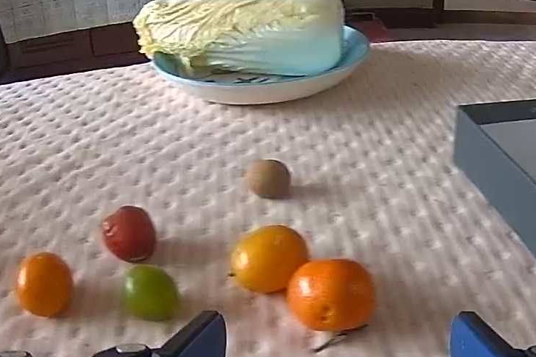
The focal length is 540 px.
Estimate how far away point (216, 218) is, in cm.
31.8
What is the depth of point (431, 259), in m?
0.288
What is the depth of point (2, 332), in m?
0.230
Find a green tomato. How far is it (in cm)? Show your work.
Location: (149, 289)
Edges: (151, 265), (151, 320)
Apparent size = 320 − 265 = 55 px
Real size ≈ 2.6 cm
Depth = focal length × real size / apparent size = 540 × 2.6 / 55 = 25.5 cm
